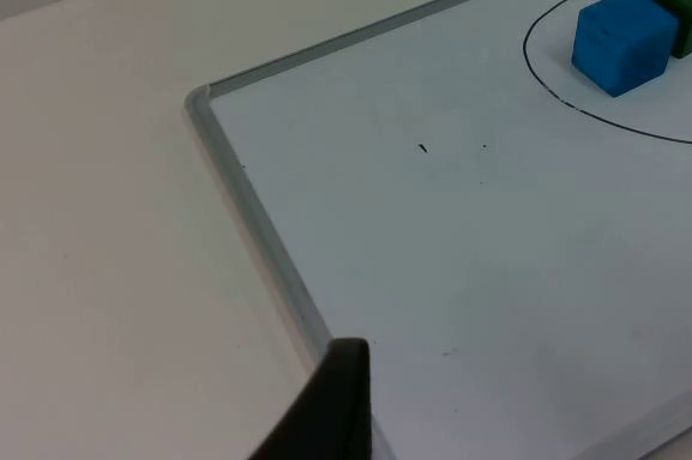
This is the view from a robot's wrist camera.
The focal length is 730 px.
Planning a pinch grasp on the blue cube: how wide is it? 3.1in
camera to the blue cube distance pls 20.2in
